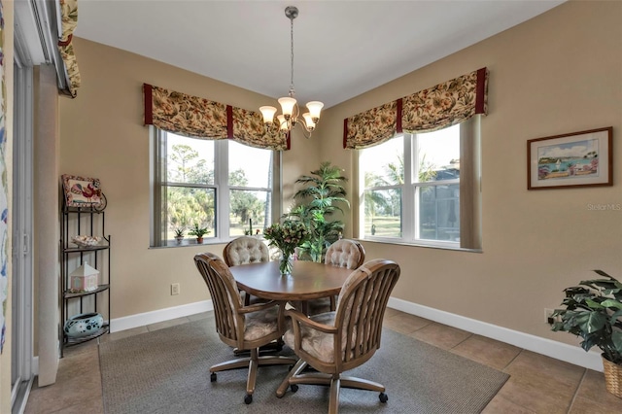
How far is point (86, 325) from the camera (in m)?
2.576
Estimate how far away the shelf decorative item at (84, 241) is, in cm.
261.9
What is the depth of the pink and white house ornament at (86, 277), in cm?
255.7
